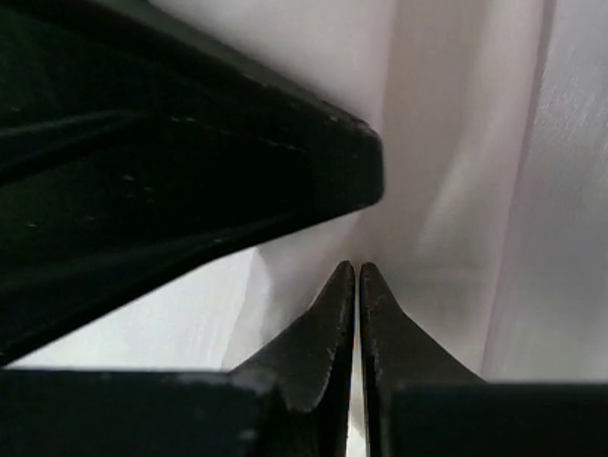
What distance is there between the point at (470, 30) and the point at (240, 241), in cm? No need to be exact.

The distance is about 8 centimetres.

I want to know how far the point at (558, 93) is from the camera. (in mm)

The point at (558, 93) sits about 122 millimetres away.

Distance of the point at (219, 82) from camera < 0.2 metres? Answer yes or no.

yes

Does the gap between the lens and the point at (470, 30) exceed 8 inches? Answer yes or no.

no

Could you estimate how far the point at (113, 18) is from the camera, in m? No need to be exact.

Estimated at 0.06 metres.

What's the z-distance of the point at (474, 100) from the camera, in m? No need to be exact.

It's 0.13 metres away.

